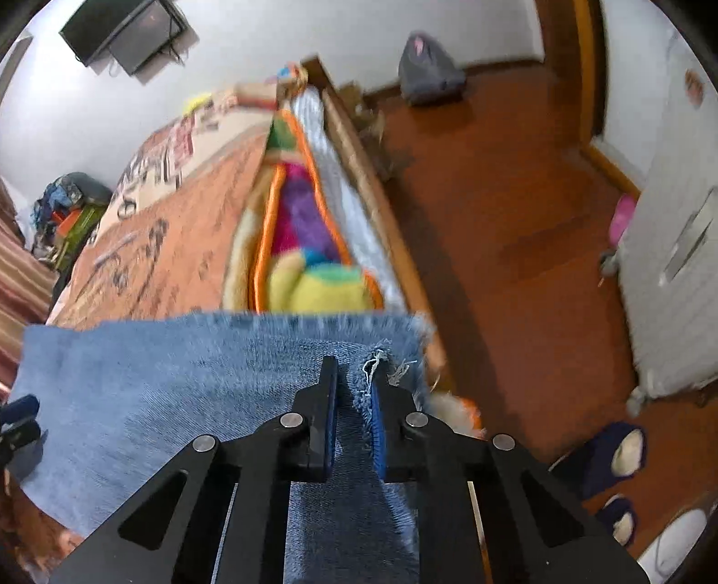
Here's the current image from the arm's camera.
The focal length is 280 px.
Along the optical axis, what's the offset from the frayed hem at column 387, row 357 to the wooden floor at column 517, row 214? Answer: 58.5 cm
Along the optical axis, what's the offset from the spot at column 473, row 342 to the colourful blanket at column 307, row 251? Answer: -37.9 cm
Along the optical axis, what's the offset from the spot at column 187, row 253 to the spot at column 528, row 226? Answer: 46.7 cm
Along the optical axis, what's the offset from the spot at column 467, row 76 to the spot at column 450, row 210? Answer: -42.8 cm
